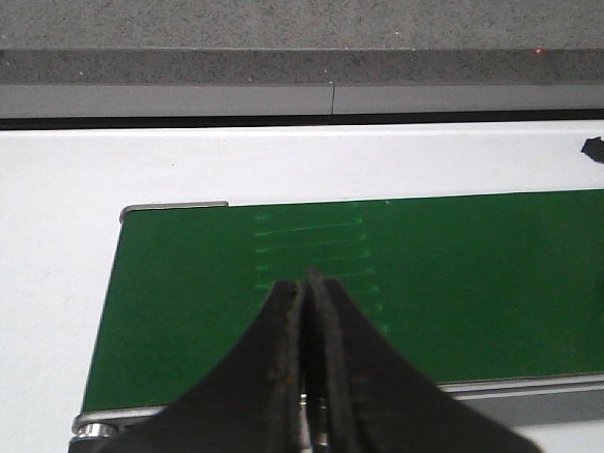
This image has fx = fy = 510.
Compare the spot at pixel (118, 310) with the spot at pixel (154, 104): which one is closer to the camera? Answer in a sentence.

In the depth comparison of the spot at pixel (118, 310) and the spot at pixel (154, 104), the closer one is the spot at pixel (118, 310).

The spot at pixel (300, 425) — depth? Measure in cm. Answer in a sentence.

The camera sees the spot at pixel (300, 425) at a depth of 7.9 cm.

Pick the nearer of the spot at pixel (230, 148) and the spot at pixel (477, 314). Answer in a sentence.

Between the spot at pixel (230, 148) and the spot at pixel (477, 314), the one that comes first in depth is the spot at pixel (477, 314).

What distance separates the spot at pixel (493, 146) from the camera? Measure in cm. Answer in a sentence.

Looking through the camera, the spot at pixel (493, 146) is about 55.1 cm away.

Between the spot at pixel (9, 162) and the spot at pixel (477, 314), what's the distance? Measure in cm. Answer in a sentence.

The spot at pixel (477, 314) lies at a distance from the spot at pixel (9, 162) of about 45.9 cm.

